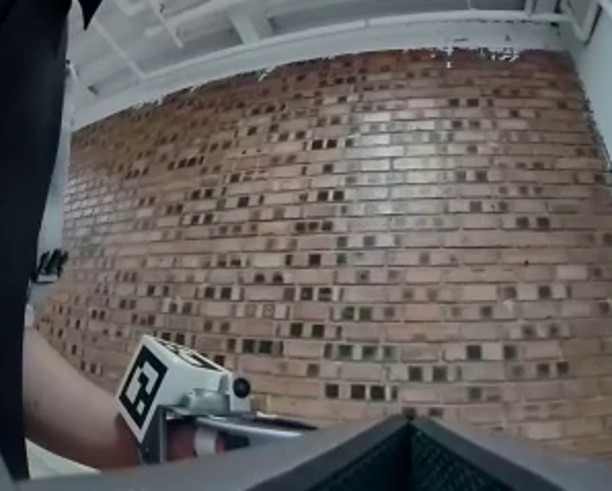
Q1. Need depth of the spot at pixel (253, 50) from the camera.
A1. Around 156 centimeters.

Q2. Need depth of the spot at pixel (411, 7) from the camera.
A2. Around 147 centimeters.

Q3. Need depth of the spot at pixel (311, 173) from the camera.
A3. Around 121 centimeters.

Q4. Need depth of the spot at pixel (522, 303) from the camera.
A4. Around 74 centimeters.

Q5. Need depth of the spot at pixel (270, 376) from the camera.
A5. Around 99 centimeters.

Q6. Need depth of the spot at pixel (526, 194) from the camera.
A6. Around 85 centimeters.

